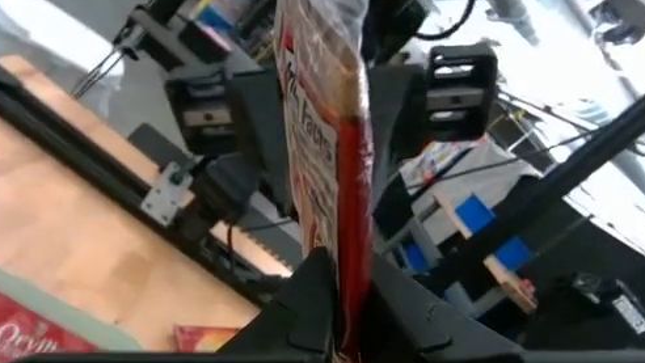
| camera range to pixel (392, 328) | 6.7 centimeters. |
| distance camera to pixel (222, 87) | 23.8 centimeters. |
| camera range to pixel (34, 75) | 66.1 centimeters. |
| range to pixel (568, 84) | 415.7 centimeters. |
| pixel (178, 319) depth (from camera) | 53.8 centimeters. |
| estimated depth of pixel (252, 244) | 83.0 centimeters. |
